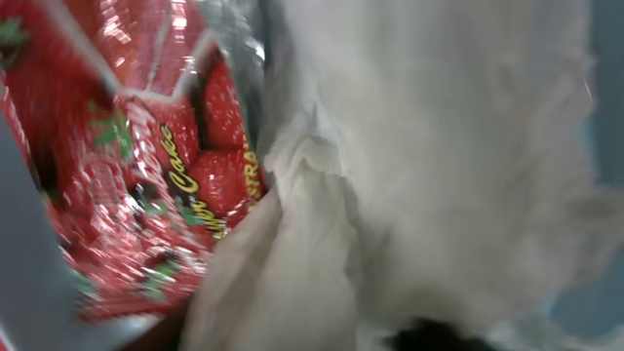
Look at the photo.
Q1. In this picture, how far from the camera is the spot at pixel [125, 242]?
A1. 9.6 cm

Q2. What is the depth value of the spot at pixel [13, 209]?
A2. 9.0 cm

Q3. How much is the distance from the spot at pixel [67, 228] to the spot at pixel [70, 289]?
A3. 1.9 cm

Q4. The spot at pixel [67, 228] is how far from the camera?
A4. 9.4 cm

